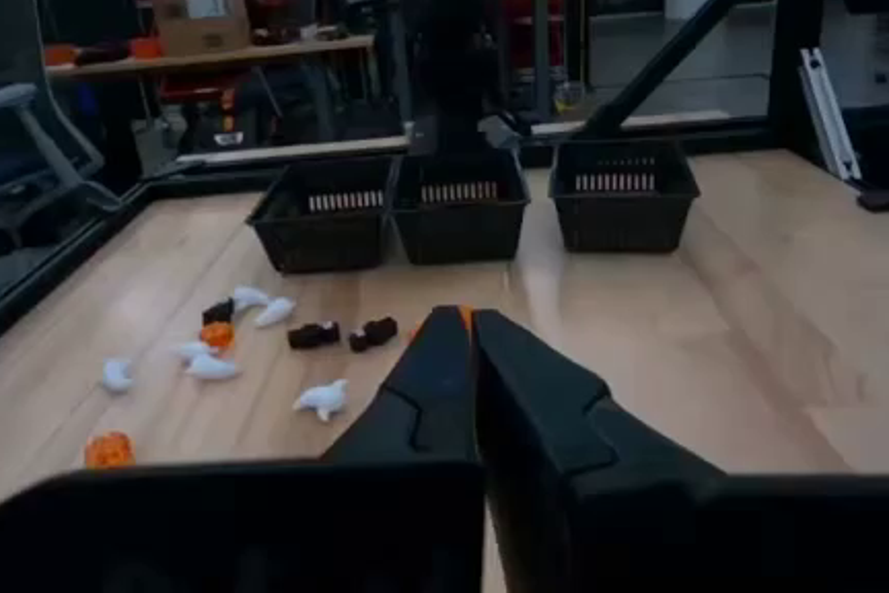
If this photo were mirrored by mistake, on which side of the orange ball at (110, 451) would the white ghost at (324, 398) appear, left or right? left
If the arm carries something sideways from the orange ball at (110, 451) to the white ghost at (324, 398), which direction does it move across the picture, left or right? right
